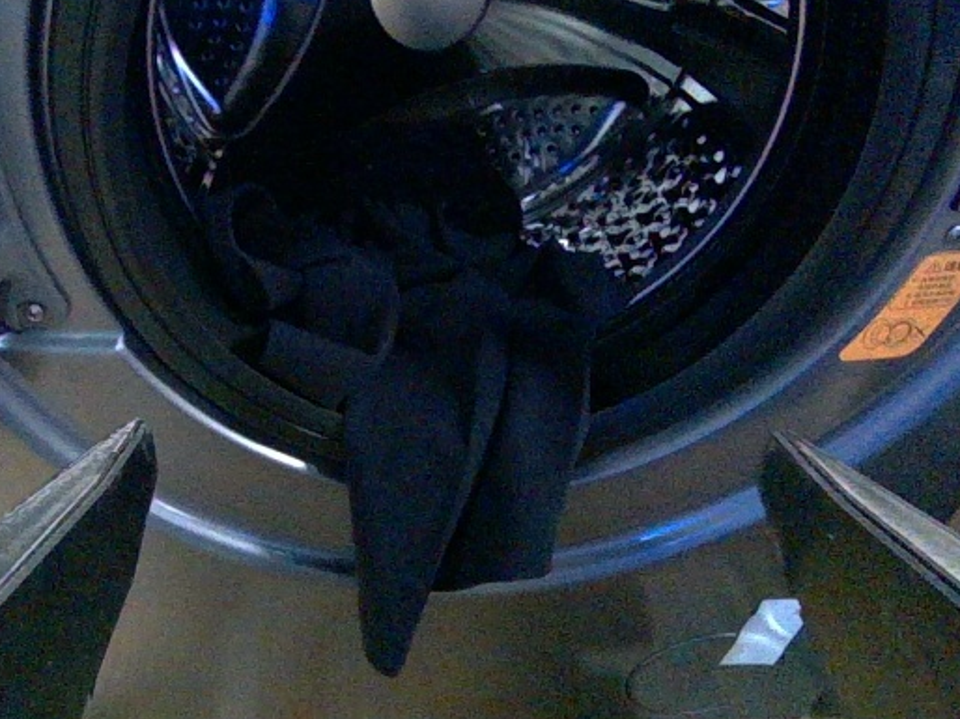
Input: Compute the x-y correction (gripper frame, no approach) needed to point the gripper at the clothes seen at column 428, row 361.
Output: Right: 0.017 m; down: 0.163 m.
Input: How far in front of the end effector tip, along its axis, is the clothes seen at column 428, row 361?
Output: Approximately 0.266 m.
